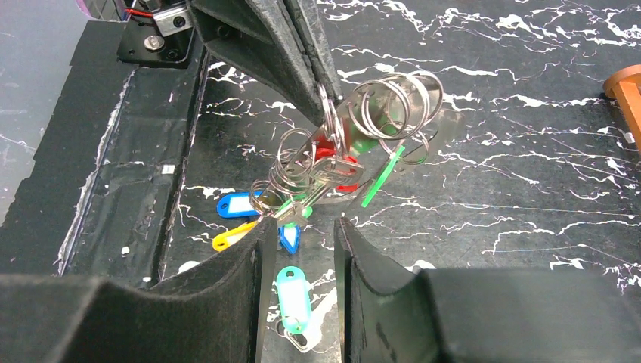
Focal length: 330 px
- fingertips to the green tag @ <290, 279> along approach axis: 2.4 centimeters
- the green tag @ <290, 279> left-right relation to gripper: left
- fingertip-to-blue-tagged key @ <234, 206> lateral offset: left by 6.2 centimeters
- gripper approach distance the blue-tagged key @ <234, 206>: 7.7 centimeters
